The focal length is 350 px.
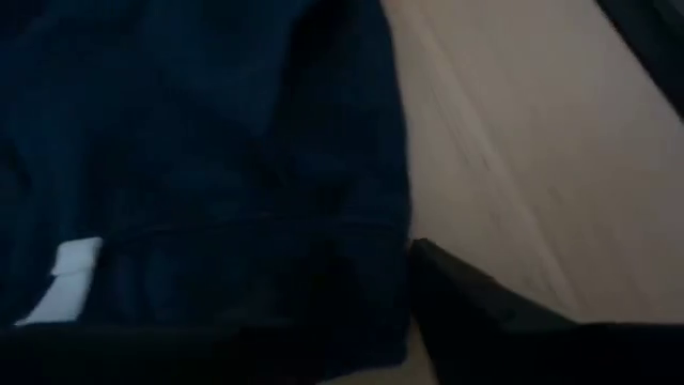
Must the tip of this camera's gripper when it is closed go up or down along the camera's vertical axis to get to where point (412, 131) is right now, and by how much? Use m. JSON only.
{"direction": "up", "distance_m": 0.039}

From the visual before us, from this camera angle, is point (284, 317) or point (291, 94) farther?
point (291, 94)

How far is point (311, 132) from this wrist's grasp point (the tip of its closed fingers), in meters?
0.045

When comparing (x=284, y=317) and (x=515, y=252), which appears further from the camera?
(x=515, y=252)

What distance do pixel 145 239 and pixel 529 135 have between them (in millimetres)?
121

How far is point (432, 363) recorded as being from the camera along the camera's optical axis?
0.284 ft

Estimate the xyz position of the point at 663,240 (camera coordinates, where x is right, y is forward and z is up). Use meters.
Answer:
(0.087, 0.093, -0.012)

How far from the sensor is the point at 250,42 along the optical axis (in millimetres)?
115

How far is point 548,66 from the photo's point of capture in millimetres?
106

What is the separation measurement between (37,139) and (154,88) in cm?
4.5

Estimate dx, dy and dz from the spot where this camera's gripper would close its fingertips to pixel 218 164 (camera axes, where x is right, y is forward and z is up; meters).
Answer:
(-0.050, 0.000, 0.029)

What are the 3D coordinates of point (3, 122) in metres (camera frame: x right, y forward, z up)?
(-0.122, 0.122, 0.026)

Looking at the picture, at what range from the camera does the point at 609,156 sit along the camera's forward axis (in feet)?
0.325

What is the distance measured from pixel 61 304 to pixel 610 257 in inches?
6.41

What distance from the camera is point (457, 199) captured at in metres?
0.099

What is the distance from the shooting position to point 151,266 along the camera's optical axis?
0.345ft

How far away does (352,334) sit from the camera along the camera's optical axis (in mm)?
94

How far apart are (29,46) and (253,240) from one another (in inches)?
4.46

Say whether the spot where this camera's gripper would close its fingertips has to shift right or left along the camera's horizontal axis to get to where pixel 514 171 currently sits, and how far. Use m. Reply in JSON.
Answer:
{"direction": "right", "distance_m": 0.039}

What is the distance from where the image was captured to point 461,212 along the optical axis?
0.323 feet

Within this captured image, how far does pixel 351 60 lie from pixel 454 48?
0.033 metres

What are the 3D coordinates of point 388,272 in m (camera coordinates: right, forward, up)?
(0.012, 0.097, -0.021)

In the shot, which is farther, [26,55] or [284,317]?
[26,55]

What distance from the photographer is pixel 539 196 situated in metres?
0.098

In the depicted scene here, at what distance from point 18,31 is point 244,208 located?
11.7 centimetres
